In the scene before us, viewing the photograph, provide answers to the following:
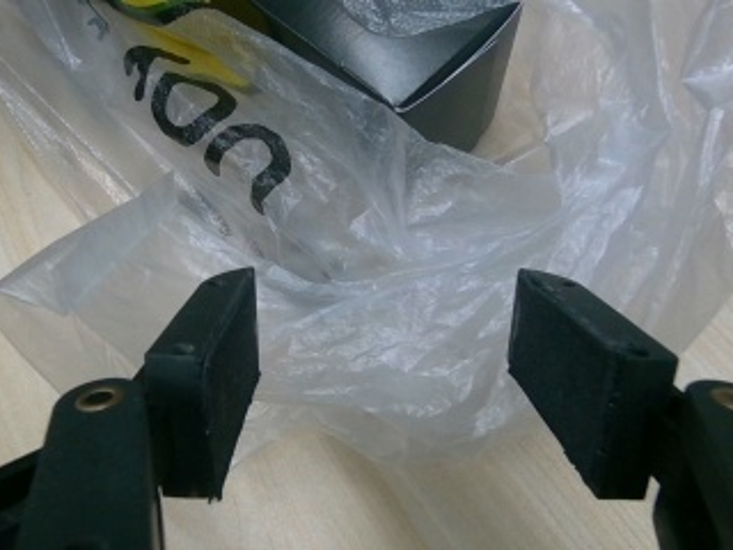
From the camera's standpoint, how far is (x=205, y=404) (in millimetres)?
67

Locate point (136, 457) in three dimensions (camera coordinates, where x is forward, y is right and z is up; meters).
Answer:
(0.055, -0.026, -0.021)

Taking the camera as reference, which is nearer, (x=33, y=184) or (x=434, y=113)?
(x=434, y=113)

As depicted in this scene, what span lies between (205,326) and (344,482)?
0.314ft

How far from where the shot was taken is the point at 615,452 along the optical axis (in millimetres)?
72

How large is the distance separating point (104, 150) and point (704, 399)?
20.3 cm

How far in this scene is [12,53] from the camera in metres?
0.207

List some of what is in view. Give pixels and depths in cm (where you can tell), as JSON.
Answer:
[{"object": "bag", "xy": [374, 299]}, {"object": "box", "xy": [408, 58], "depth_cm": 12.8}]

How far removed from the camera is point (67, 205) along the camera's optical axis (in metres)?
0.185

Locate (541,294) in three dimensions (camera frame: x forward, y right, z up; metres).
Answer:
(0.089, 0.031, -0.003)

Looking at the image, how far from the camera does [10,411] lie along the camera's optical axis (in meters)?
0.162

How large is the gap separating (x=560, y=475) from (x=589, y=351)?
91mm

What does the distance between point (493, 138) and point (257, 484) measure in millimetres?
145

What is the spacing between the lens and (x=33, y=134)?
197 millimetres

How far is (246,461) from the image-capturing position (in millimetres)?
154

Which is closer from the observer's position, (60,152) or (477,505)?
(477,505)

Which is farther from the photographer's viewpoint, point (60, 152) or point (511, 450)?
point (60, 152)

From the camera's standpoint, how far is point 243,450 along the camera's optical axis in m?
0.154
